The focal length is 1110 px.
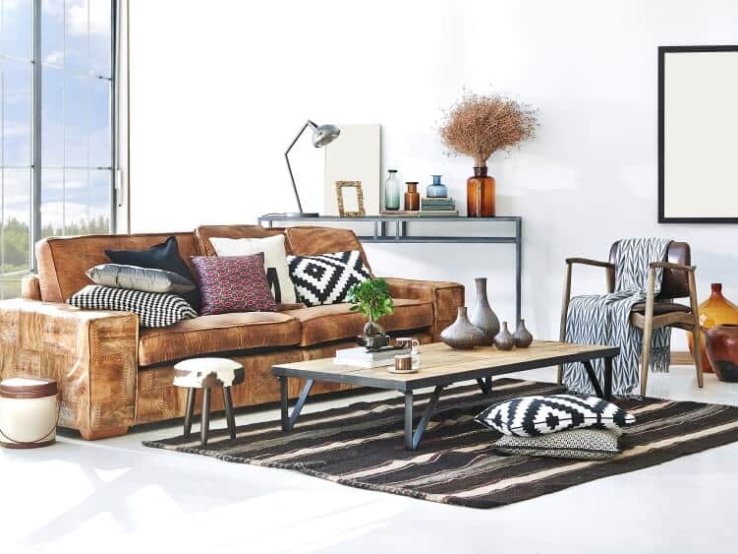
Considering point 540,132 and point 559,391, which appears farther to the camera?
point 540,132

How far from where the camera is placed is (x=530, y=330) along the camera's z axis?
23.1 ft

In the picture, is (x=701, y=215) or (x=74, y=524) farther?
(x=701, y=215)

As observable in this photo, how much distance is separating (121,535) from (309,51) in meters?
4.79

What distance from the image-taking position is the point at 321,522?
10.7 ft

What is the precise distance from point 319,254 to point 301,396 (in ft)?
5.81

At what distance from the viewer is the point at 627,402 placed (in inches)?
209

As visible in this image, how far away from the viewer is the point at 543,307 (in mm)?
7049

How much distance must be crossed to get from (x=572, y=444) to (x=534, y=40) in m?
3.61

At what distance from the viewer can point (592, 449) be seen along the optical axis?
408 centimetres

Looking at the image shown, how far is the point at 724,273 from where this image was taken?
22.3 ft

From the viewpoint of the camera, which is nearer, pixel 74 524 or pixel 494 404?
pixel 74 524

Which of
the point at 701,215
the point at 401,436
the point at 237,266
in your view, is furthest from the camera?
the point at 701,215

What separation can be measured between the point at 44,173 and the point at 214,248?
55.4 inches

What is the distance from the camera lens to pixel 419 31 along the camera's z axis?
23.5ft

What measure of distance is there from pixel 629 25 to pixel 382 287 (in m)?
3.15

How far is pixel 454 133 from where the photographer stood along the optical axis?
22.9 feet

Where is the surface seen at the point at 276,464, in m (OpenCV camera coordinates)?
(-0.33, 0.67, 3.99)

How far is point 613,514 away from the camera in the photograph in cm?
334

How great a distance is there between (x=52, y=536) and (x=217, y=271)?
2438 mm

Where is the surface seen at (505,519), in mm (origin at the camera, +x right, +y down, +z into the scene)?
(404, 715, 3291)

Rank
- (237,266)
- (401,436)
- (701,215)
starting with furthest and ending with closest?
(701,215) > (237,266) > (401,436)

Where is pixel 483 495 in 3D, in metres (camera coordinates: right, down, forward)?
(0.36, 0.69, 3.52)
